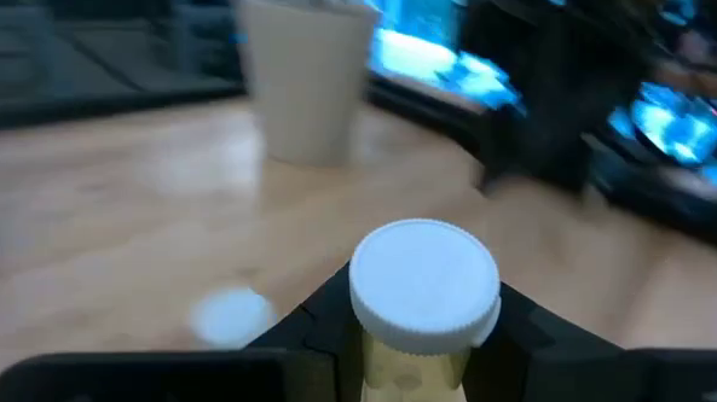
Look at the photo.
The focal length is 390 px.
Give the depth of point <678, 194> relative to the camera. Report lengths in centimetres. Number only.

36

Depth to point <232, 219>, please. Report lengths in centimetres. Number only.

30

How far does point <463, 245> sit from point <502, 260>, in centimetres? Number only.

23

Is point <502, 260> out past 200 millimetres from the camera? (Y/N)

Y

